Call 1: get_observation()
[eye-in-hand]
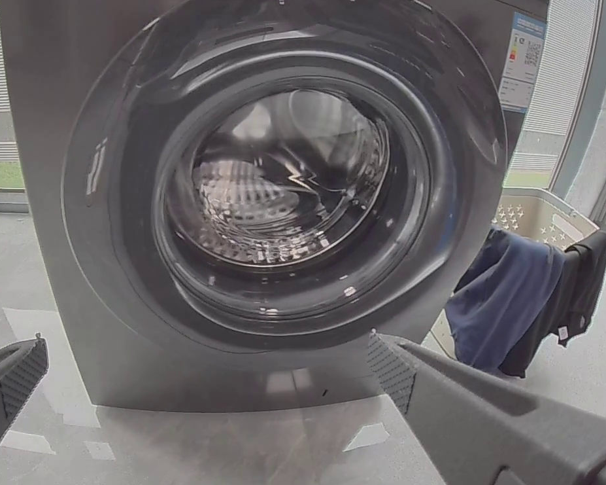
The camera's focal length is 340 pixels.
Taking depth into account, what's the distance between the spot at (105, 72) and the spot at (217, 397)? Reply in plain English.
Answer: Just about 551 mm.
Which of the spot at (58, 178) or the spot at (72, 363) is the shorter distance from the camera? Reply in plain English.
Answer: The nearer one is the spot at (58, 178).
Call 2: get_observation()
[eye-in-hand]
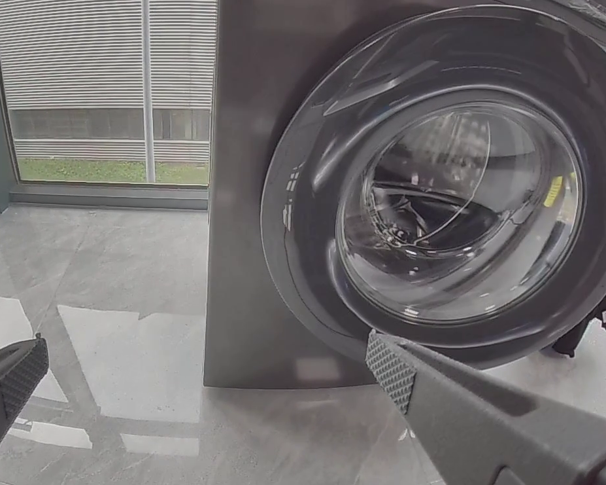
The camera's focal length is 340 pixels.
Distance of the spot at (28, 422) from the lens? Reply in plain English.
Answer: Its depth is about 481 mm.
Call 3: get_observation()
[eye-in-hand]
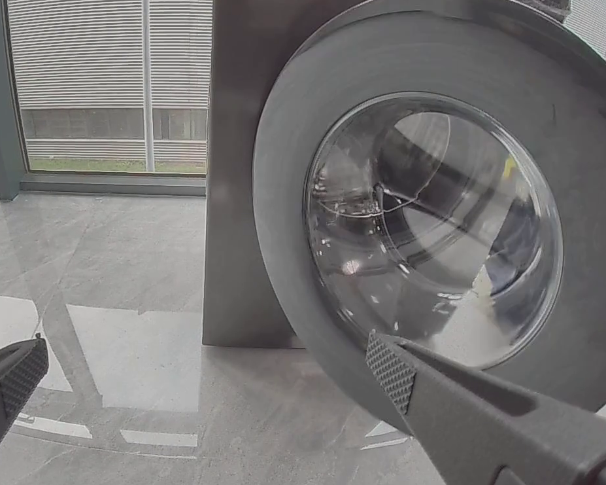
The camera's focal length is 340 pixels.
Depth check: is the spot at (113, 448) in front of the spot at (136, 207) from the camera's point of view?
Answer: yes
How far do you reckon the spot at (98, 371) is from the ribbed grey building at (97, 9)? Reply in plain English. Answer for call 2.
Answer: Close to 1010 mm.
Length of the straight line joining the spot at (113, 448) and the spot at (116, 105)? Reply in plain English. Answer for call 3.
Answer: Just about 1063 mm.
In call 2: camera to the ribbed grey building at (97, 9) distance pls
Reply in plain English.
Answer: It's roughly 733 mm from the lens.
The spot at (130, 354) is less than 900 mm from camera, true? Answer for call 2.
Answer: yes
